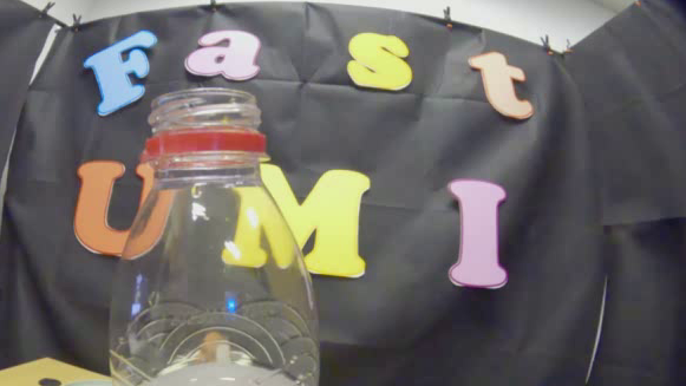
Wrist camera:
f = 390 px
pixel (x=41, y=130) depth: 100.9 cm
range to the bottle @ (x=216, y=355): 7.7 cm
distance from camera to pixel (x=412, y=53): 116.1 cm
